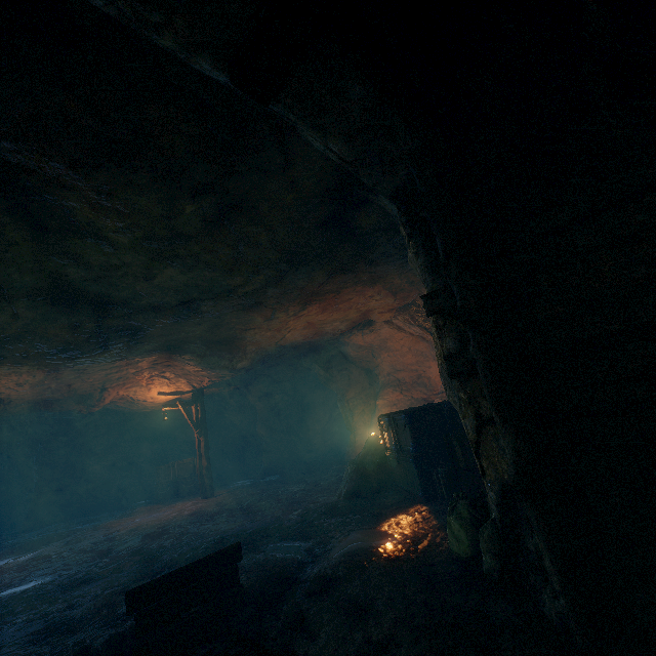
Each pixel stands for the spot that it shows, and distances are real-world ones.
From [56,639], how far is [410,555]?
15.4 feet

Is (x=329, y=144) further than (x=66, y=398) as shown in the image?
No

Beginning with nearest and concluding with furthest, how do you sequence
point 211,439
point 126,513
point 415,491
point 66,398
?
point 415,491 → point 66,398 → point 126,513 → point 211,439

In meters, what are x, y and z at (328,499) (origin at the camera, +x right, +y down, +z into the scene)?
(0.01, 4.73, 9.03)

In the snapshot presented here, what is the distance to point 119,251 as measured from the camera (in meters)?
4.93

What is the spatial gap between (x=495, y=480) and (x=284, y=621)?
266 centimetres

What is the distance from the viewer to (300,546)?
231 inches

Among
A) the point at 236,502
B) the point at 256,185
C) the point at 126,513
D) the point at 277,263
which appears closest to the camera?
the point at 256,185

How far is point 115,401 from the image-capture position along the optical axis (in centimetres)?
1534

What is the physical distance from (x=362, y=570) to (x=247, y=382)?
45.3 ft

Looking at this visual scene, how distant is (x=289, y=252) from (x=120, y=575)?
694 cm

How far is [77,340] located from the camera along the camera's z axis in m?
6.66

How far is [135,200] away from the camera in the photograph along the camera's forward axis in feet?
12.6

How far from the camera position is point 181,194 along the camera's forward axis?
3.98 meters

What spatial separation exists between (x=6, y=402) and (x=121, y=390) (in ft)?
12.0

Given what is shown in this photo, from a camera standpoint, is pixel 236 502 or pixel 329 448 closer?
pixel 236 502

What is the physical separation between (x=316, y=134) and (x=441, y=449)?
20.8ft

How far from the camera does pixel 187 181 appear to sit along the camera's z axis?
383 cm

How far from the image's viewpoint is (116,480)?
1875cm

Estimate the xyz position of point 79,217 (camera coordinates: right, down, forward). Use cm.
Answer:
(-308, -137, 407)

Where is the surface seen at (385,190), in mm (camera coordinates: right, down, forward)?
(719, -1711, 4070)

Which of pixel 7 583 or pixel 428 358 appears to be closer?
pixel 7 583

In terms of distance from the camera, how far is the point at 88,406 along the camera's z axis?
1352 centimetres
